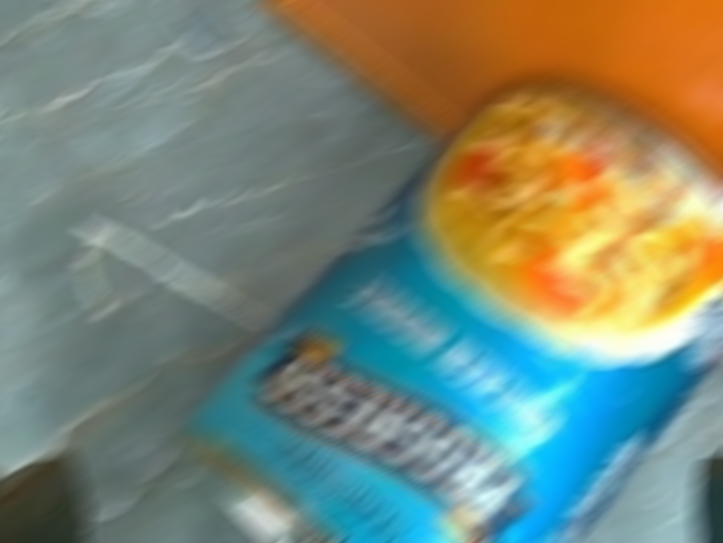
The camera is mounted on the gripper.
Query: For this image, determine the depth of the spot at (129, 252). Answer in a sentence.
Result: Its depth is about 27.9 cm.
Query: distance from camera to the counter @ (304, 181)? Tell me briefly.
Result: Depth: 29.2 cm.
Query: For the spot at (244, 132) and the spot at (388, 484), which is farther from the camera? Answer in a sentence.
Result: The farther one is the spot at (244, 132).
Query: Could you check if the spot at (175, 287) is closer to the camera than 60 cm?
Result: yes
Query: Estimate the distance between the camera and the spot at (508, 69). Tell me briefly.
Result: Around 25.2 cm.
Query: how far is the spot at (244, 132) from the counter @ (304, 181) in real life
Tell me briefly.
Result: Best guess: 2.1 cm.
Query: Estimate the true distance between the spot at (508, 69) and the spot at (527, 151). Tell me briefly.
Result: Straight line: 3.6 cm.
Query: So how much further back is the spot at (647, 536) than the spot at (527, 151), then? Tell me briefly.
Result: Close to 6.5 cm.
